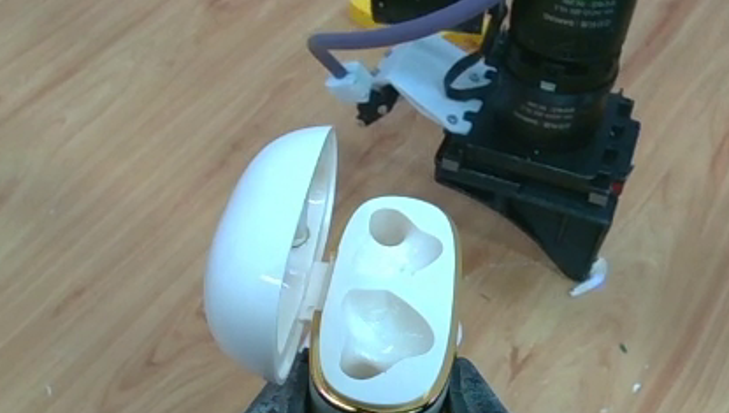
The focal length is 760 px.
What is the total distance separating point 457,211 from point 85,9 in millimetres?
338

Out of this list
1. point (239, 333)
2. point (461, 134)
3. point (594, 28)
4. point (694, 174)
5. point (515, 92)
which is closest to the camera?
point (239, 333)

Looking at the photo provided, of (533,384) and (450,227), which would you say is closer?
(450,227)

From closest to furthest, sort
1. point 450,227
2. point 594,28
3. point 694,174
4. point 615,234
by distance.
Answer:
point 450,227
point 594,28
point 615,234
point 694,174

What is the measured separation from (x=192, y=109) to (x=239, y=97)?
0.115ft

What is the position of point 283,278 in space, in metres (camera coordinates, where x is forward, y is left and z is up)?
(0.108, 0.011, -0.010)

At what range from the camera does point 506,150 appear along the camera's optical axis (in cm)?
39.8

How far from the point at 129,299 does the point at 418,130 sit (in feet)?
0.751

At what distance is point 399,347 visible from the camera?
4.69 inches

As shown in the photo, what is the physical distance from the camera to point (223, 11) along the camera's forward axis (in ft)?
2.023

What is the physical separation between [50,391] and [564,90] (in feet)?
1.052

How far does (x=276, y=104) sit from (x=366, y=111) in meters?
0.132

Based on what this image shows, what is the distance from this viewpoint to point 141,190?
1.672 feet

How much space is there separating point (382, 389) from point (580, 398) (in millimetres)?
350

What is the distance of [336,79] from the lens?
1.434ft

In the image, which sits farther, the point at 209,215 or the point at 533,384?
the point at 209,215

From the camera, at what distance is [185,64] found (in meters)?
0.581

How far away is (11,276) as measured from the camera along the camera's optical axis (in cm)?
46.7

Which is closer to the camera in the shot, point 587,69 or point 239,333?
point 239,333

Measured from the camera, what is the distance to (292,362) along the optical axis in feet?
0.384

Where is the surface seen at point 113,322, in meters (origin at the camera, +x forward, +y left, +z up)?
(0.450, 0.149, -0.069)

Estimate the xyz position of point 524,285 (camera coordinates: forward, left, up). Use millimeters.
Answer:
(472, -100, -50)

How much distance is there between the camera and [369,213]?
141 millimetres
